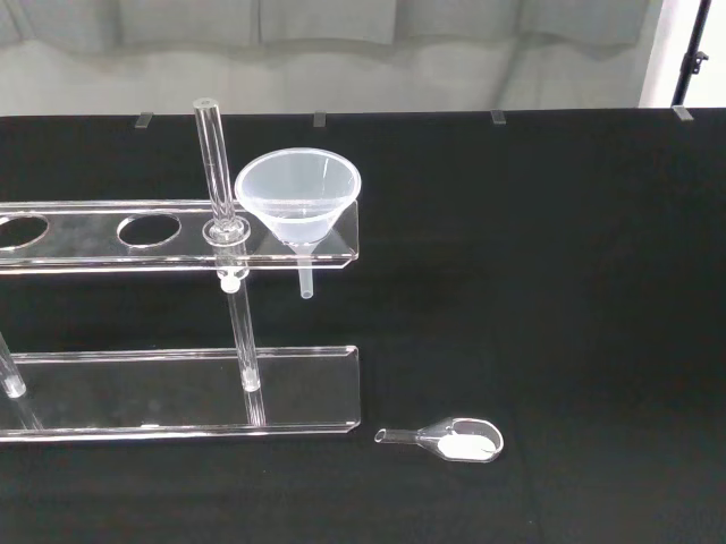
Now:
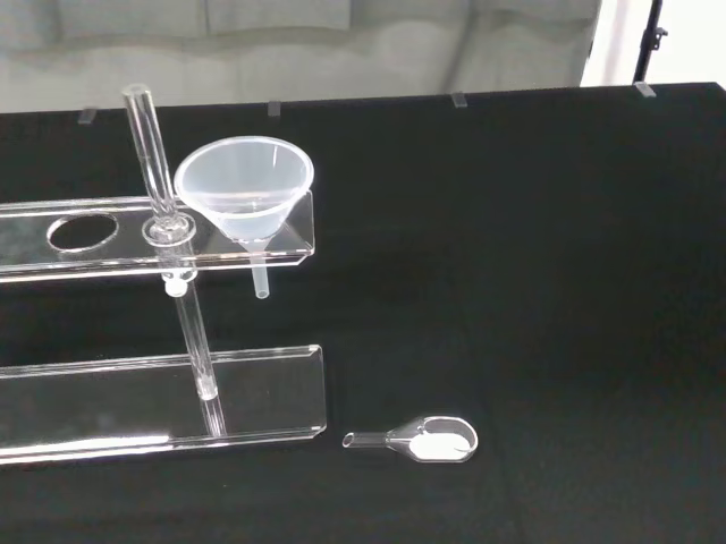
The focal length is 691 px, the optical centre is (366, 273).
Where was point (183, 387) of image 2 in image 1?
[228, 378]
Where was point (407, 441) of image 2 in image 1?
[436, 440]
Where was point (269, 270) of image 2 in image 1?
[314, 272]
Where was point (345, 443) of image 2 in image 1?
[377, 439]
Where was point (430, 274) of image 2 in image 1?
[463, 284]
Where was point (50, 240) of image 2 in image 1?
[119, 236]
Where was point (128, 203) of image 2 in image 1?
[190, 205]
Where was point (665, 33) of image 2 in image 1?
[705, 57]
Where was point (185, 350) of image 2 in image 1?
[233, 344]
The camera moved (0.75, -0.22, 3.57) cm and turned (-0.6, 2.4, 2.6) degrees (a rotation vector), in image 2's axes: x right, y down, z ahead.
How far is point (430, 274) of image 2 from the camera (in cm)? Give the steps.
In image 1: (463, 284)
Lens distortion: small
Corrected for the turn = (463, 284) rotated by (0.6, -2.4, -2.6) degrees = (434, 273)
Shift in x = 434 − 430 = 4 px, too small to triangulate
Estimated depth ≈ 72.1 cm
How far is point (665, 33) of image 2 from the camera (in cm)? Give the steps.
In image 1: (705, 57)
Lens distortion: small
Corrected for the turn = (705, 57) rotated by (0.6, -2.4, -2.6) degrees = (661, 39)
Shift in y = 39 − 33 = 6 px, too small to triangulate
Estimated depth ≈ 123.5 cm
